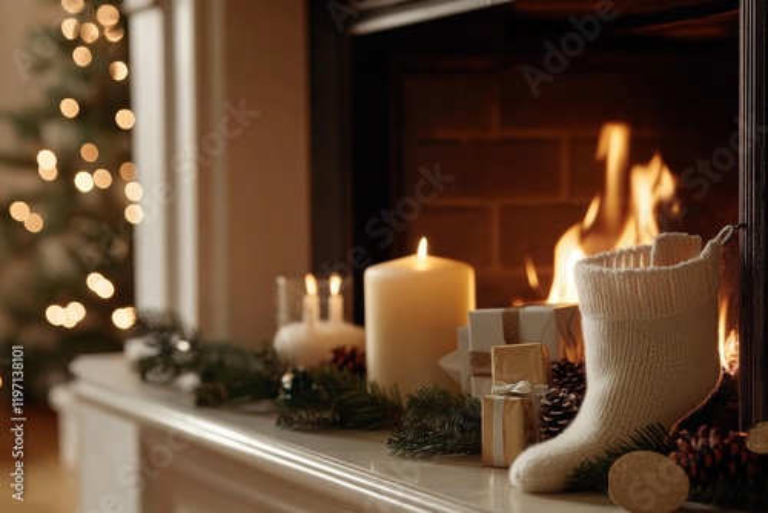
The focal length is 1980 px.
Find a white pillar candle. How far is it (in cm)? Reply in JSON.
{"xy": [415, 318], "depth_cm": 189.6}
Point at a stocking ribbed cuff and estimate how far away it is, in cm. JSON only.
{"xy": [648, 278], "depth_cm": 159.1}
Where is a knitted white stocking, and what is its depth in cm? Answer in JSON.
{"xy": [636, 350], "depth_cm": 159.4}
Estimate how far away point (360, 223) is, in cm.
220.8
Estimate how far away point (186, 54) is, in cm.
226.2
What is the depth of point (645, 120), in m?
1.956
